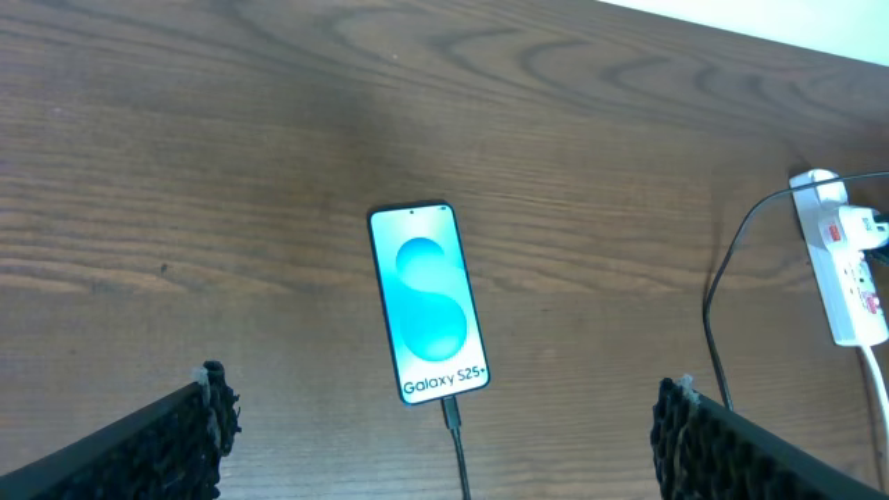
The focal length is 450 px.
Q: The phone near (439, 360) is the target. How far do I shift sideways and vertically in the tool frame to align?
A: The gripper should go 0.7 cm left and 16.3 cm down.
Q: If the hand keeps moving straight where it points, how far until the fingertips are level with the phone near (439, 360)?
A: I'd say 21.2 cm.
